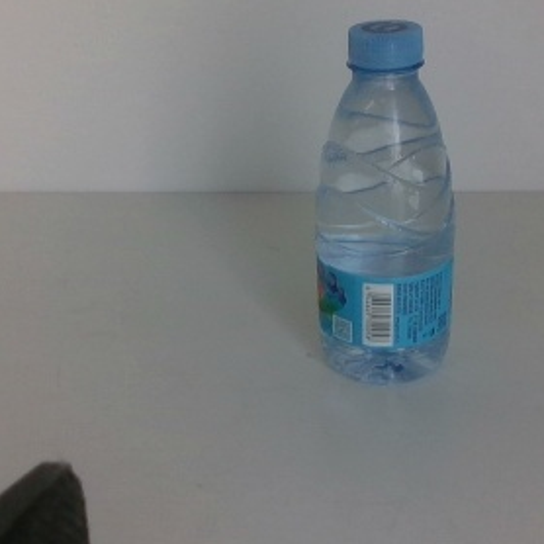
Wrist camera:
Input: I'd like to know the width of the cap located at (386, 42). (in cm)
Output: 3.0
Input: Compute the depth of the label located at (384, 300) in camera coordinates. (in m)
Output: 0.383
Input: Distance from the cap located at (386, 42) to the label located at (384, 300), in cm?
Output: 10.8
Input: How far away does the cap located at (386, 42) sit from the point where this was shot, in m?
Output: 0.348
